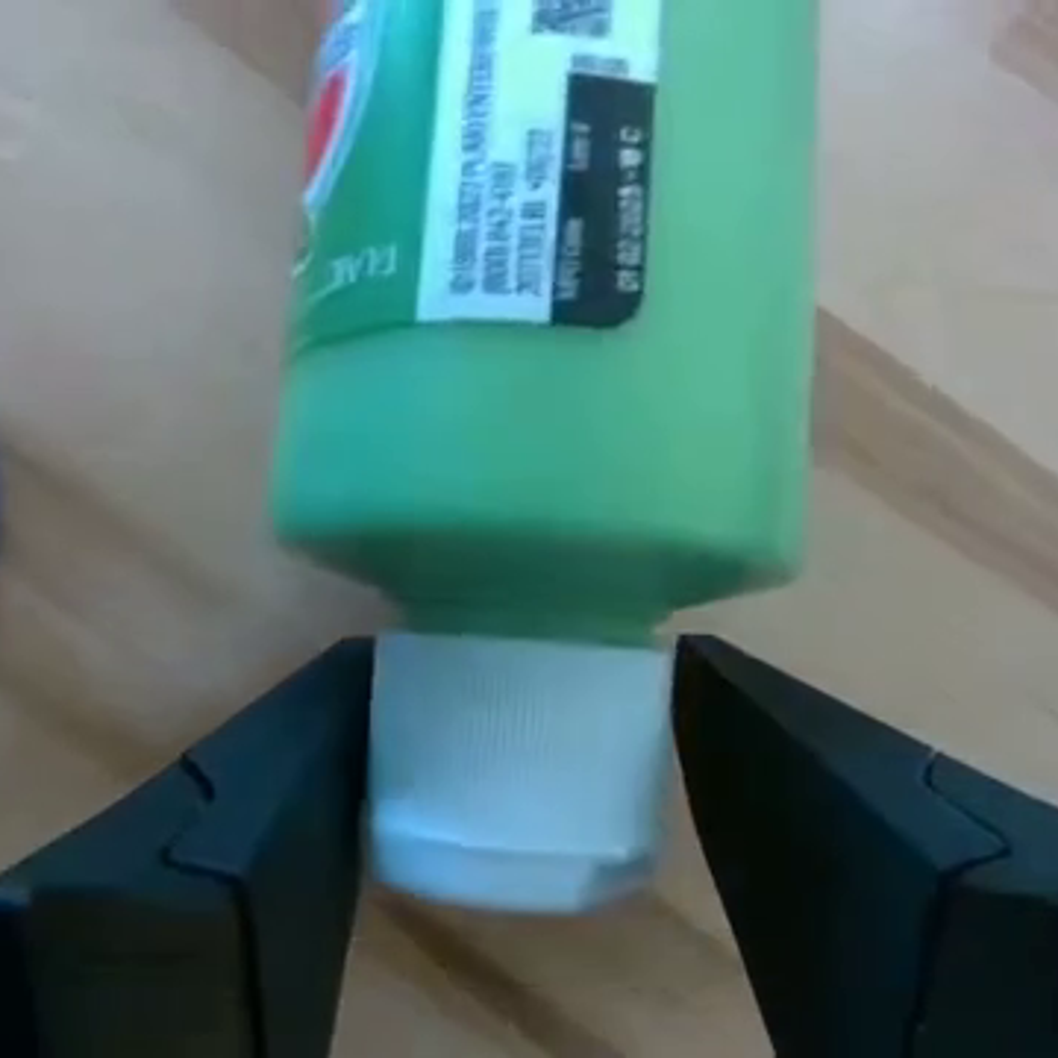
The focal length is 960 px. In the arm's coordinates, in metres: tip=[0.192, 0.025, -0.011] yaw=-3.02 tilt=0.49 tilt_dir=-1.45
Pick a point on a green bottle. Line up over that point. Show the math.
Green bottle: pixel (556, 295)
Going straight down, the gripper lands at: (549, 682)
Gap right in the image ≈ -0.003 m
Gap up in the image ≈ 0.031 m
Image right, in the arm's axes = (cos(yaw), sin(yaw)) = (cos(-3.02), sin(-3.02)) = (-0.993, -0.121)
Image up, in the arm's axes = (-sin(yaw), cos(yaw)) = (0.121, -0.993)
Move = gap right * image right + gap up * image up = -0.003 * (-0.993, -0.121) + 0.031 * (0.121, -0.993) = (0.007, -0.030) m
New position = tip + move = (0.192, 0.025) + (0.007, -0.030) = (0.199, -0.005) m
Distance to move = sqrt(0.007^2 + (-0.030)^2) = 0.031 m
Already lined up (within 0.02 m)? 0.031 >= 0.02, so no
